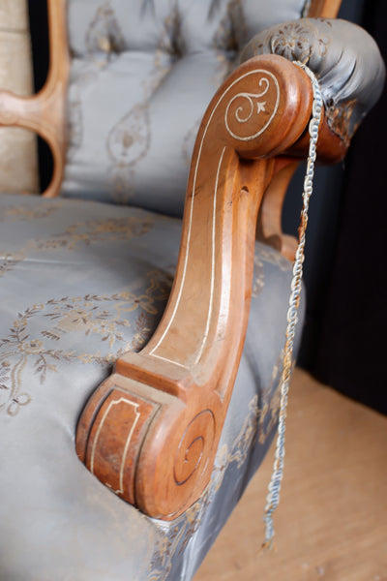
Okay, and how long is the twisted rope cord at (294,313)? Tell me briefly.
Answer: Estimated 34.0 cm.
camera to the carved wooden armrest at (204,303) distance pls
Tell me briefly.
Answer: The depth is 45.8 cm.
